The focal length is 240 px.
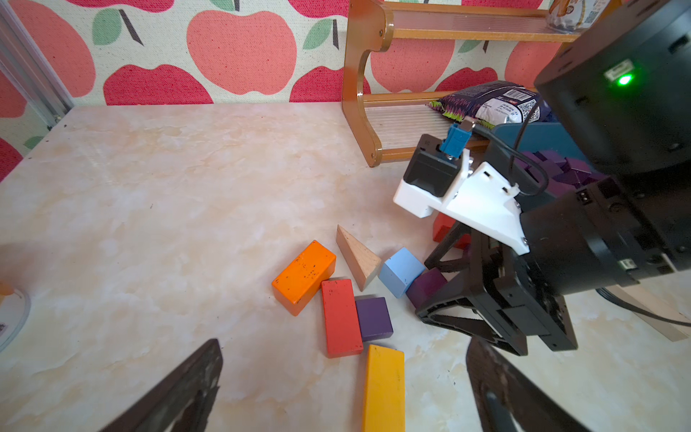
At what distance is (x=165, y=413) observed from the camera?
2.63 inches

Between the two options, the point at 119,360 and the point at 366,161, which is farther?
the point at 366,161

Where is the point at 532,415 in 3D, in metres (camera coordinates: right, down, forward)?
(0.050, 0.050, 0.063)

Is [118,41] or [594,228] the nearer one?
[594,228]

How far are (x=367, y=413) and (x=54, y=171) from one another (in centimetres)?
45.4

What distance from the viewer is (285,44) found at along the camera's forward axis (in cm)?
45.2

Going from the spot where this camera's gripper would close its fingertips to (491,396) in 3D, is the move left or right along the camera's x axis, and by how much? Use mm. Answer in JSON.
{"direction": "right", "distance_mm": 50}

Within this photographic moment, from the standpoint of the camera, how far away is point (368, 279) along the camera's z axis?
0.23m

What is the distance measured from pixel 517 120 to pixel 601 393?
325mm

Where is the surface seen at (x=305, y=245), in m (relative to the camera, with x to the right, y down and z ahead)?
(-0.041, 0.037, 0.276)

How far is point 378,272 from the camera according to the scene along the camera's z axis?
0.858 feet

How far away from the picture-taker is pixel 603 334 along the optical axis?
23.9 centimetres

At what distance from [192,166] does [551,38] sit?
0.52 metres

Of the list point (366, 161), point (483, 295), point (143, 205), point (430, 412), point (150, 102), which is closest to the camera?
point (483, 295)

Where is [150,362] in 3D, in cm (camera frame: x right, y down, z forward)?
(-15.3, 11.5, 19.4)

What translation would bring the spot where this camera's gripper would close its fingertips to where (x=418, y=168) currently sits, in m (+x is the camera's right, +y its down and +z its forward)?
(0.050, -0.076, 0.063)

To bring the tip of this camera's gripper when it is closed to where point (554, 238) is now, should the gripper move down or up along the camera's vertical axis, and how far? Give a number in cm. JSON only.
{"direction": "up", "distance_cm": 3.6}

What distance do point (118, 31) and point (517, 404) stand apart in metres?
0.61

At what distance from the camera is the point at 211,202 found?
0.30 m

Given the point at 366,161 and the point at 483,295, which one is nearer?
the point at 483,295

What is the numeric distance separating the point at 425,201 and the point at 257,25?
449mm

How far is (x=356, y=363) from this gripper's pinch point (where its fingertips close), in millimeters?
132

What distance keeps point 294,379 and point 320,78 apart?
19.44 inches

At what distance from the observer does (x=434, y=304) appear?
198mm

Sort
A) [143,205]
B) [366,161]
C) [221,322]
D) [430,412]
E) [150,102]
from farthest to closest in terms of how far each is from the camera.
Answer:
[150,102], [366,161], [143,205], [221,322], [430,412]

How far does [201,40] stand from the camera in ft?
1.39

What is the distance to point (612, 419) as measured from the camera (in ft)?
0.64
